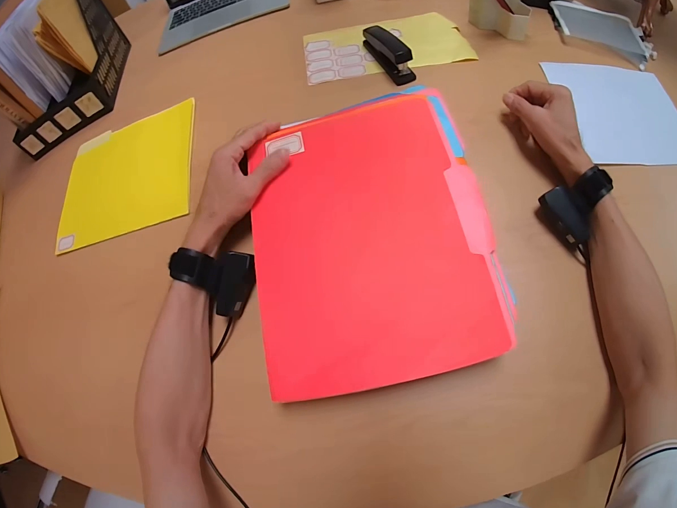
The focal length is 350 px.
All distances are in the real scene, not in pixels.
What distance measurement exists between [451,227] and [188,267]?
273 mm

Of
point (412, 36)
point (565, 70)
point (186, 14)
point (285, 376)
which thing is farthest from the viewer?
point (186, 14)

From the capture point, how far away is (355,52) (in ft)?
1.59

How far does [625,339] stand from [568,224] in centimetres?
14.5

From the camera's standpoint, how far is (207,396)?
0.34m

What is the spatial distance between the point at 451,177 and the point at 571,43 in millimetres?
442

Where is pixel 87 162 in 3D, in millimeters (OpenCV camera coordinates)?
(-456, -153, 492)

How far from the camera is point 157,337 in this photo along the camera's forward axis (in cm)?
31.1

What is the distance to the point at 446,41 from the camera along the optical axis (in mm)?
464

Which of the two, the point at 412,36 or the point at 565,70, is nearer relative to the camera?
the point at 565,70

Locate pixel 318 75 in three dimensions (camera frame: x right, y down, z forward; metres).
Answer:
(-0.030, -0.271, 0.478)

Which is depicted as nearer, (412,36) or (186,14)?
(412,36)

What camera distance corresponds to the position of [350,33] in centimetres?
50.5

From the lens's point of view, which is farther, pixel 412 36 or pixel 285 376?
pixel 412 36

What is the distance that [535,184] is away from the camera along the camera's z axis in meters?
0.37

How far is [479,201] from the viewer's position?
33.0cm

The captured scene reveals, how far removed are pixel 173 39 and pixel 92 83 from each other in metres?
0.21

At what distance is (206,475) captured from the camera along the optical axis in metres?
0.32

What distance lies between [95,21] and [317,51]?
1.647 ft

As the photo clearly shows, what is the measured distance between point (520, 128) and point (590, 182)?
13.0 centimetres

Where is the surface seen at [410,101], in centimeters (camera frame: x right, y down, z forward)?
(8.6, -17.8, 37.4)

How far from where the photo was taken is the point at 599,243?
11.78 inches

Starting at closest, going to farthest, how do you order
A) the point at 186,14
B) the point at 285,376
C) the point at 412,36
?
the point at 285,376 < the point at 412,36 < the point at 186,14
